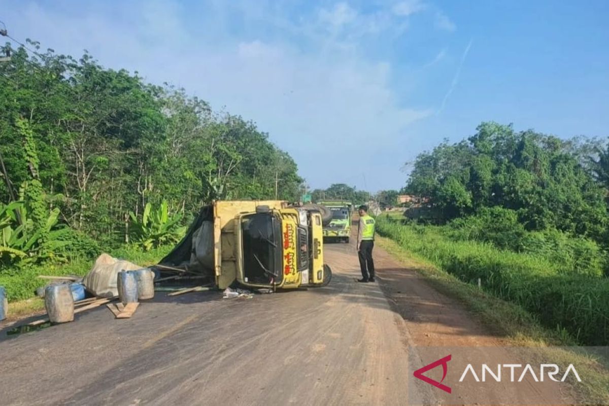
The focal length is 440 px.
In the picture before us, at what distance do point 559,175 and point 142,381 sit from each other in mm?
38892

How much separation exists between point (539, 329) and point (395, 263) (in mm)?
8574

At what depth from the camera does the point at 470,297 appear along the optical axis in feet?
28.5

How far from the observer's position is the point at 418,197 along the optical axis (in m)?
45.2

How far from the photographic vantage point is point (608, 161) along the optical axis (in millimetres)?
41688

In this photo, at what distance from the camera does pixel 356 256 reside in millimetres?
17312

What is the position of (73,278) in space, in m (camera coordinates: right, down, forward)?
(-5.32, 1.75, 10.15)

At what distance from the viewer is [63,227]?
1478 centimetres

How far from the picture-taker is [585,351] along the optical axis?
5.50 m

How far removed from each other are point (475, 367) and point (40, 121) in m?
15.2

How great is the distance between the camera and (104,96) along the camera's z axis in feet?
57.0

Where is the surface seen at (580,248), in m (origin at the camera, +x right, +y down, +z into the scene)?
(11.95, 1.97, 19.08)

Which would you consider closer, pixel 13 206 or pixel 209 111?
pixel 13 206

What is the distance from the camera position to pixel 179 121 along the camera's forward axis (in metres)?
23.5

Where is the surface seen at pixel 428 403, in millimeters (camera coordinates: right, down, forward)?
(1125, 1820, 3992)

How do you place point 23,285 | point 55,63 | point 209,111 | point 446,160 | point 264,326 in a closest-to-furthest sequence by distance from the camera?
point 264,326 < point 23,285 < point 55,63 < point 209,111 < point 446,160

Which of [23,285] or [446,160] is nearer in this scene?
[23,285]

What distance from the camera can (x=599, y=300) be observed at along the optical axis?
7.69 meters

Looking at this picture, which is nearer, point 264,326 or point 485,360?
point 485,360

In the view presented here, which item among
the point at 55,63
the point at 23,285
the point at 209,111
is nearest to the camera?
the point at 23,285

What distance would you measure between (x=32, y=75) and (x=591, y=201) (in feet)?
114

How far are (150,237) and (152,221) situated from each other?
63 centimetres

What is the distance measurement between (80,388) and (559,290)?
28.2 feet
